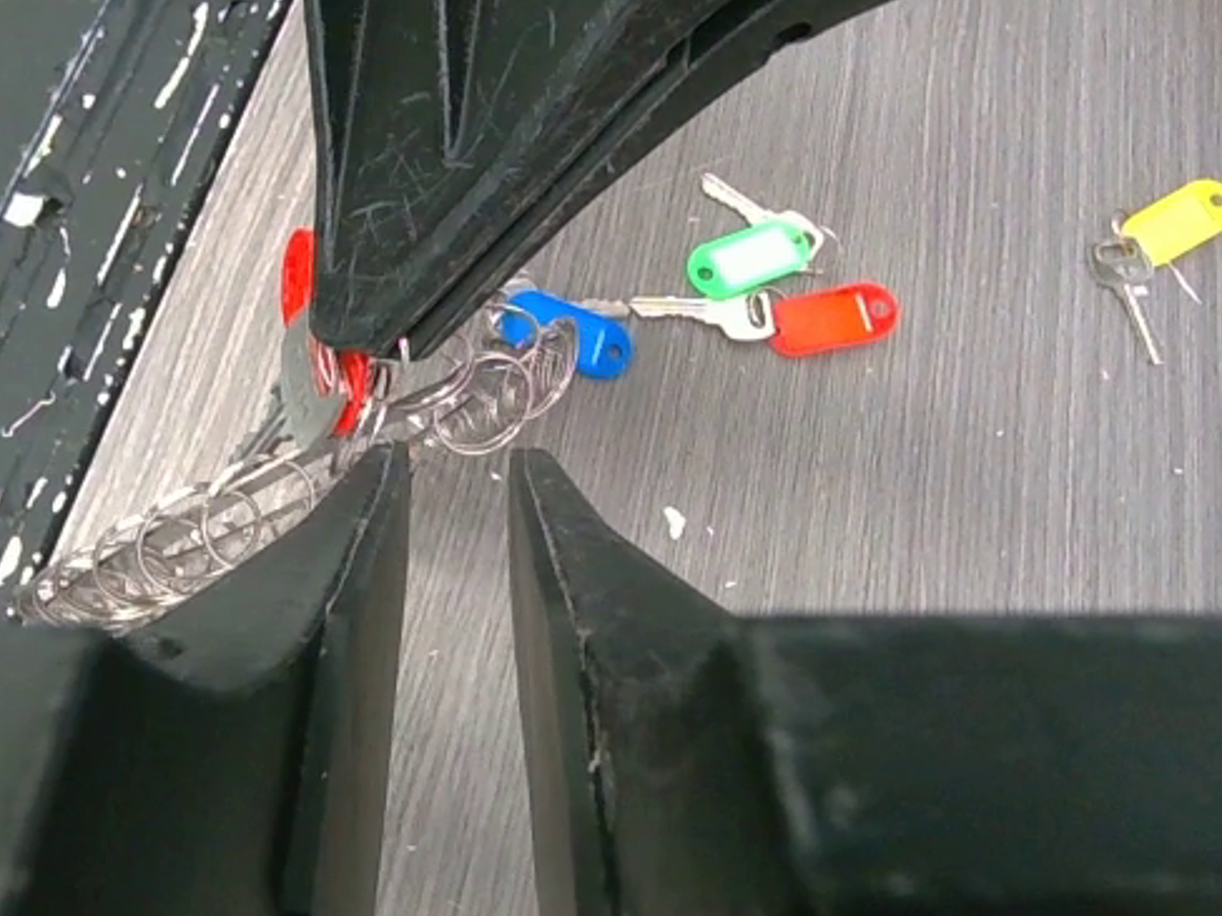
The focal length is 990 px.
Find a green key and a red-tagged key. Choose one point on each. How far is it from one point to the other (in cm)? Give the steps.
Green key: pixel (743, 262), depth ≈ 36.7 cm
Red-tagged key: pixel (849, 314), depth ≈ 36.0 cm
Difference in the image plane ≈ 4.2 cm
Depth difference = 36.7 - 36.0 = 0.7 cm
Distance = √(difference in the image plane² + depth difference²) = √(4.2² + 0.7²) = 4.3 cm
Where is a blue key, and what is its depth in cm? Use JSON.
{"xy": [603, 340], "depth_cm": 34.9}
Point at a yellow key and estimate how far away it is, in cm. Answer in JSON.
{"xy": [1183, 219], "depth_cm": 39.1}
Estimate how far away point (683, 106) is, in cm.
14.5
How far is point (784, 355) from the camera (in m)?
0.36
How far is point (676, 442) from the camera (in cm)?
34.6
